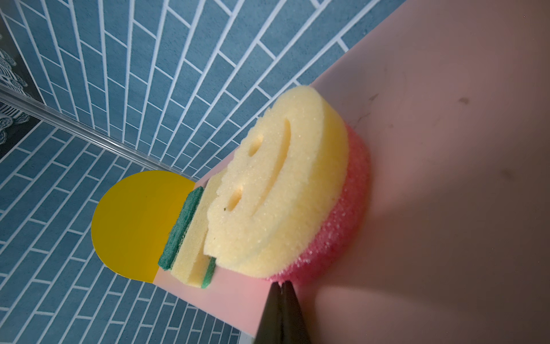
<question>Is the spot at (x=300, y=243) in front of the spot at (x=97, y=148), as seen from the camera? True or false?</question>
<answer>True</answer>
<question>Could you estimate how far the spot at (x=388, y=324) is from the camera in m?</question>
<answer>0.066 metres</answer>
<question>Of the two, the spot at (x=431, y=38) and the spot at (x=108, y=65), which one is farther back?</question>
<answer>The spot at (x=108, y=65)</answer>
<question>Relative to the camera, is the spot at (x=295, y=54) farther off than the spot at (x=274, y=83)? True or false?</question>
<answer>False</answer>
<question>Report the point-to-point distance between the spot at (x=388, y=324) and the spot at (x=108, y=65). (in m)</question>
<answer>0.582 metres</answer>
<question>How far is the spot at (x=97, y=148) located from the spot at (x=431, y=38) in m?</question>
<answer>0.889 metres</answer>
